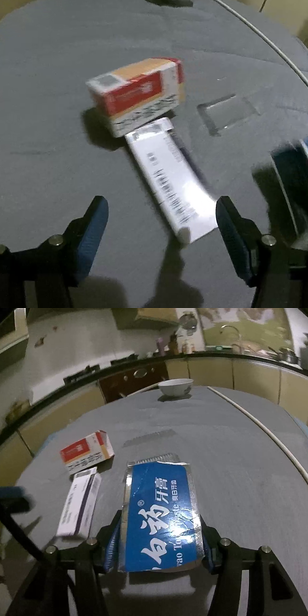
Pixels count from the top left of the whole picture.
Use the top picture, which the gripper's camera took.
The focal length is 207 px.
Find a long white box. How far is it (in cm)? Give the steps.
Position in the image: (171, 181)
Edge pixels: (152, 192), (193, 170)
Size in the image = √((193 - 152)² + (192 - 170)²) = 47 px
Physical size ≈ 4.0 cm
Distance = focal length · physical size / size in the image = 207 · 4.0 / 47 = 17.6 cm
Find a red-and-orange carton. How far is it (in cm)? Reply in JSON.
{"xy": [137, 90], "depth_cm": 16.8}
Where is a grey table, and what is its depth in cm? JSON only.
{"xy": [9, 118], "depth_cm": 19.7}
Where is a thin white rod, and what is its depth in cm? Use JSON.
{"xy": [278, 51], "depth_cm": 35.7}
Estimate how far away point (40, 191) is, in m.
0.167
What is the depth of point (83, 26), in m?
0.301
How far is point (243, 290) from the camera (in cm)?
14.6
